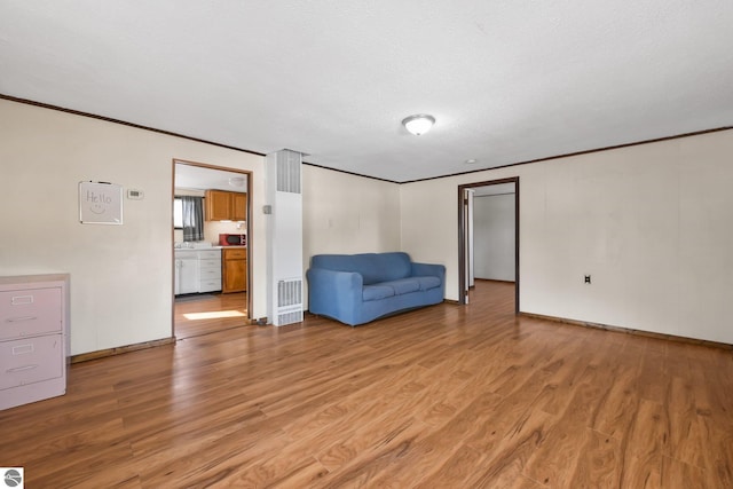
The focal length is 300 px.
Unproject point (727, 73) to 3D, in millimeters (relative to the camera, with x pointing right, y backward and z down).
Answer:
(2571, -2158, -1214)

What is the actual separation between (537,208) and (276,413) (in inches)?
169

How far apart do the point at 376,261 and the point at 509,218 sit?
4.54 meters

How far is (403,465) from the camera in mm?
1536

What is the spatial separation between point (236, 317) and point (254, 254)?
110 cm

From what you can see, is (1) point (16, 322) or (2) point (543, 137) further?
(2) point (543, 137)

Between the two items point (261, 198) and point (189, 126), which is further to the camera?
point (261, 198)

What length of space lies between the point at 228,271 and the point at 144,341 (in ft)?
11.1

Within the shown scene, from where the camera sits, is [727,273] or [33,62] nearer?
[33,62]

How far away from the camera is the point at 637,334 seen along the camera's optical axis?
365 cm

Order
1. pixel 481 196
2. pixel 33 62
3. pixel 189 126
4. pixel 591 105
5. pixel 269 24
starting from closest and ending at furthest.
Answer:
pixel 269 24 < pixel 33 62 < pixel 591 105 < pixel 189 126 < pixel 481 196

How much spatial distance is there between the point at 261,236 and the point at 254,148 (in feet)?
3.80

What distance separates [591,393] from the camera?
7.36ft

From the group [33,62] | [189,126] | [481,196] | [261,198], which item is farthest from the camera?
[481,196]

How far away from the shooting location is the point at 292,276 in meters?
4.19

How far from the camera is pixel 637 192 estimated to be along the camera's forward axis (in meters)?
3.67

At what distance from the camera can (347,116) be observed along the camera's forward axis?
2889mm

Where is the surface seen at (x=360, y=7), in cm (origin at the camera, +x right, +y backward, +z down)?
(-3, -154, -120)

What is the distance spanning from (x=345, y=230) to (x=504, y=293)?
12.1ft

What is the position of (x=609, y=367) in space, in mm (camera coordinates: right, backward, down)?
(2186, -2725, 1101)

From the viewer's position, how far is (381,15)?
1596 millimetres

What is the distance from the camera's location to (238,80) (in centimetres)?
225

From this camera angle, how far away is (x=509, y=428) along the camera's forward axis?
5.99 feet
